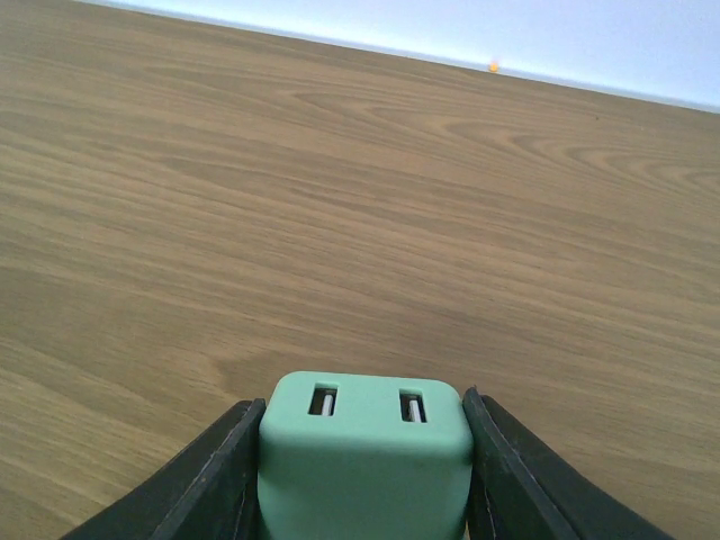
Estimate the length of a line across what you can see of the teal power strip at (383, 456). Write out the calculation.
True size ≈ 3.8 cm
Edge pixels: (260, 456), (470, 456)
Size in the image = 470 - 260 = 210 px
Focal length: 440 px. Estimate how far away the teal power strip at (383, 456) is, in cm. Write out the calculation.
Depth = focal length * true size / size in the image = 440 * 3.8 / 210 = 8.0 cm
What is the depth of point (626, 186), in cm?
22.5
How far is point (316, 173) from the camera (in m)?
0.228
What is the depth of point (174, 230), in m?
0.207
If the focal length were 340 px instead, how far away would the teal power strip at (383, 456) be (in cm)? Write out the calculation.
Depth = focal length * true size / size in the image = 340 * 3.8 / 210 = 6.2 cm
